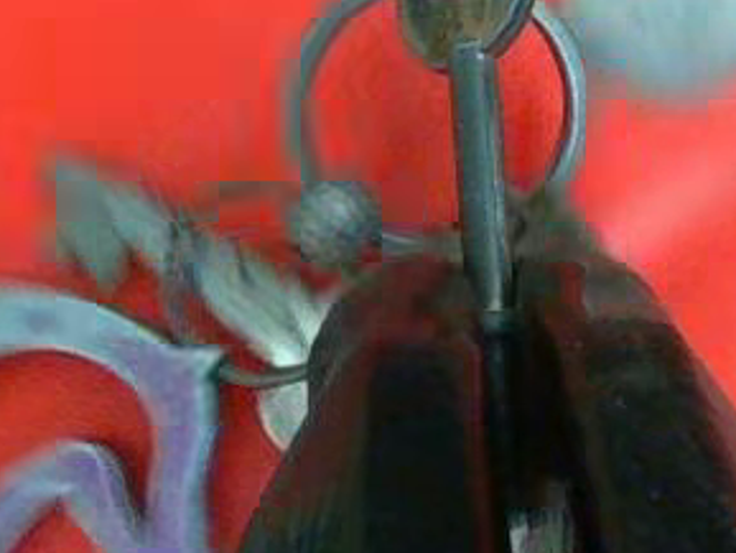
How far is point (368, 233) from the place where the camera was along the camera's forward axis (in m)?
0.123

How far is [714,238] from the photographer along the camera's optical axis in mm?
122

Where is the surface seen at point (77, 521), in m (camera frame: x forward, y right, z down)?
(0.137, -0.037, 0.031)

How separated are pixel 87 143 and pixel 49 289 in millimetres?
20

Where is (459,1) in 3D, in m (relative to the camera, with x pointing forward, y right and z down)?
(0.103, 0.009, -0.028)

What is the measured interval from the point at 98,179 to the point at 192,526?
0.046 m

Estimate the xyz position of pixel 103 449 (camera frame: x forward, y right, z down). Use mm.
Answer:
(136, -34, 22)

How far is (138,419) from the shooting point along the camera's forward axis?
5.30 inches

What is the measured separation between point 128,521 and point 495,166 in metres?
0.070

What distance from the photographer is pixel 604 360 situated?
0.070 metres

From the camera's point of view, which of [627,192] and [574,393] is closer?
[574,393]

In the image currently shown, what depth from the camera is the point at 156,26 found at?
0.138 m

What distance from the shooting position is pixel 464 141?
0.316ft

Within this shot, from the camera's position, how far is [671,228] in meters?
0.123

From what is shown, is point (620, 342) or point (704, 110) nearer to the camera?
point (620, 342)

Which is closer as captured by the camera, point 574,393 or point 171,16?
point 574,393

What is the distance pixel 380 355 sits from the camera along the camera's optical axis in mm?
72

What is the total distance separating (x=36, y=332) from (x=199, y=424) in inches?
0.99

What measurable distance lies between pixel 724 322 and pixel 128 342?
0.243 ft

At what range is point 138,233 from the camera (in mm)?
135

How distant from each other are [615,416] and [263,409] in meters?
0.074
